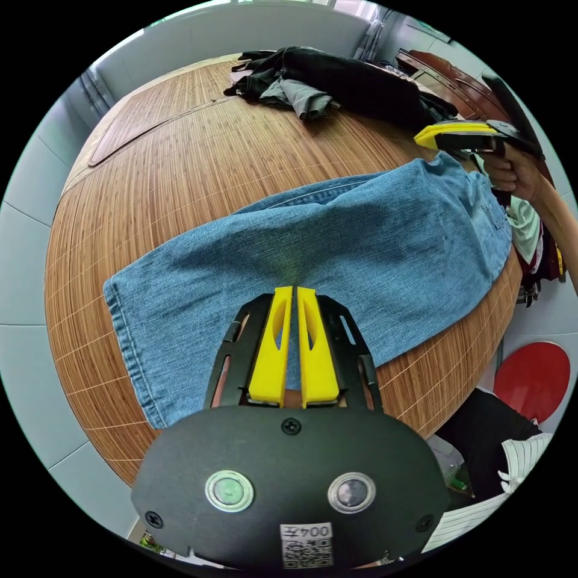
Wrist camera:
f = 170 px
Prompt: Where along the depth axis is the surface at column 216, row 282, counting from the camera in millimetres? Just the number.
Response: 202

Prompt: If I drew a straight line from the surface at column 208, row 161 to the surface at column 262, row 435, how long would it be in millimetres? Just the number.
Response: 358

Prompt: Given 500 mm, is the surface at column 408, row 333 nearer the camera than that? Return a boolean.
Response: True

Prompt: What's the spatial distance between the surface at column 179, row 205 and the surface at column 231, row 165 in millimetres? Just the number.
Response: 107

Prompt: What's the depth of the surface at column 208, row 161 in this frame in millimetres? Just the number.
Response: 221

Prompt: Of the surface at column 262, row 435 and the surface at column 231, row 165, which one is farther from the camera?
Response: surface at column 231, row 165

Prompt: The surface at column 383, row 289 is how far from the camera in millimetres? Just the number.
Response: 218

